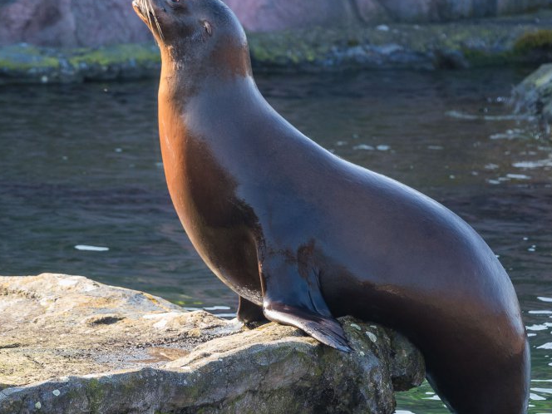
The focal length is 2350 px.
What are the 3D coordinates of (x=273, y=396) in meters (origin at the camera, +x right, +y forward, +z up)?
(-0.01, 7.69, -0.62)

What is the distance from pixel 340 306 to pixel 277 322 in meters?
0.39

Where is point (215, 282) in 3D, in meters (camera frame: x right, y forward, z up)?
(-0.39, 15.29, -0.49)

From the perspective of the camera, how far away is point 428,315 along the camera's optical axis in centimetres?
858

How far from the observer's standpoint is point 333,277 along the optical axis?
28.2 ft

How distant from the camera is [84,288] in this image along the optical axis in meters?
10.5

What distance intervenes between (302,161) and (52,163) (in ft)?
47.8

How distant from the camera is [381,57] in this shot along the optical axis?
124 ft

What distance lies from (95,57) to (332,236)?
26411 millimetres

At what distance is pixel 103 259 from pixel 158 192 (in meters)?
4.76

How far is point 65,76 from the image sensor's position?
33.9 metres

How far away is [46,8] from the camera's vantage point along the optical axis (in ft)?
115

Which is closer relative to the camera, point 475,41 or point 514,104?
point 514,104

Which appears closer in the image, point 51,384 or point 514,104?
point 51,384

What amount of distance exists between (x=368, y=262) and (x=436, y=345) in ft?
1.48

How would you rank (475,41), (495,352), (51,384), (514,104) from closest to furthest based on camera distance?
(51,384)
(495,352)
(514,104)
(475,41)

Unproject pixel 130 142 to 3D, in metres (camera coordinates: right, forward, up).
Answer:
(-1.59, 25.77, 0.71)

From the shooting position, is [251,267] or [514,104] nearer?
[251,267]

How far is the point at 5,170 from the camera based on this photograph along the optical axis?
2247 cm

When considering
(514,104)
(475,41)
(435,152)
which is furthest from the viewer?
(475,41)

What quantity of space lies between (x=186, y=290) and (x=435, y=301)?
6290 mm

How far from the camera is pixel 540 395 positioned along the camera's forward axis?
10534 millimetres

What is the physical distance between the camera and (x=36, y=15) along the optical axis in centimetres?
3473
